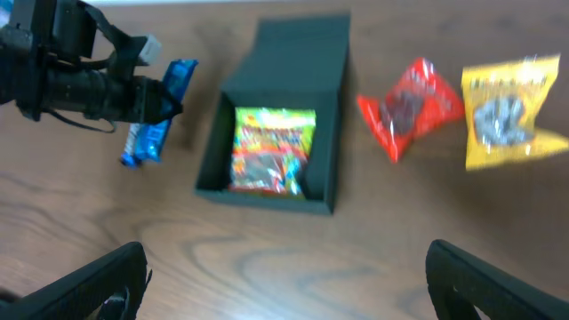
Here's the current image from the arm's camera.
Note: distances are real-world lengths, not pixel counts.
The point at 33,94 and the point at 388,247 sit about 46 cm from each other.
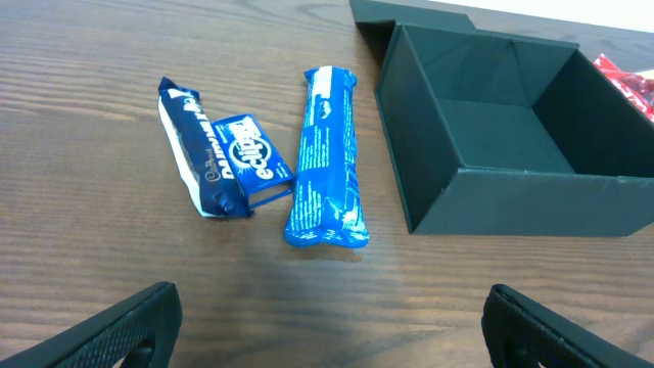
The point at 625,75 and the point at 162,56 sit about 55 cm from each other.
